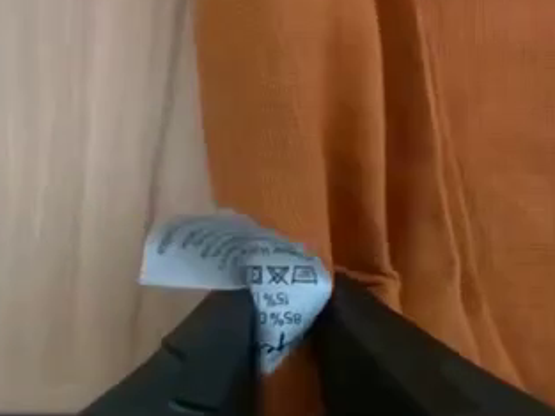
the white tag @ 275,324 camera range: 0.089 meters.
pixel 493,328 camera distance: 0.104 meters.
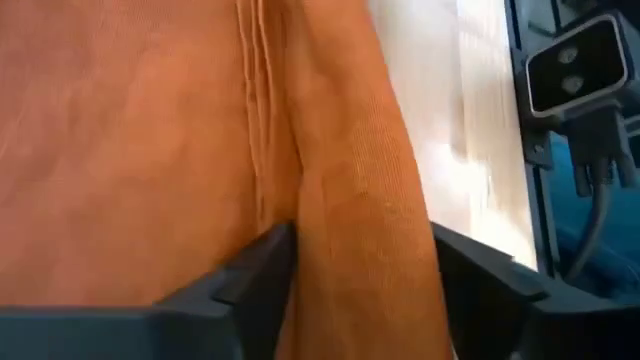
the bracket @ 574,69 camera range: 0.169 meters.
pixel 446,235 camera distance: 0.090 meters.
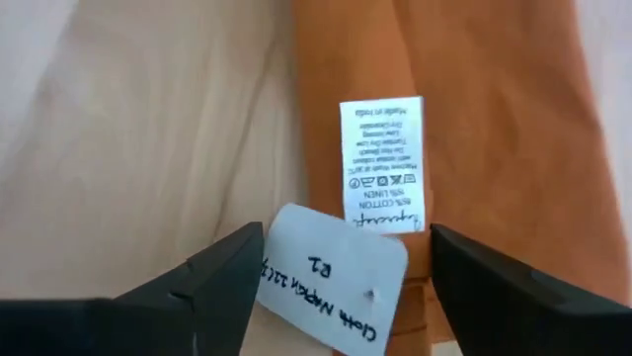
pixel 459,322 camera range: 0.086 meters.
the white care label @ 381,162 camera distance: 0.103 meters.
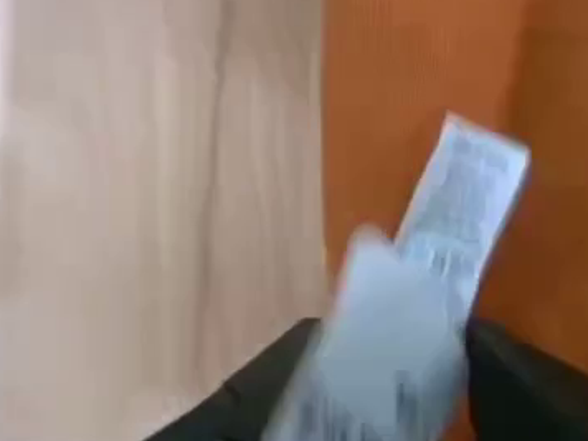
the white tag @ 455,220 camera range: 0.097 meters.
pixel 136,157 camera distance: 0.155 meters.
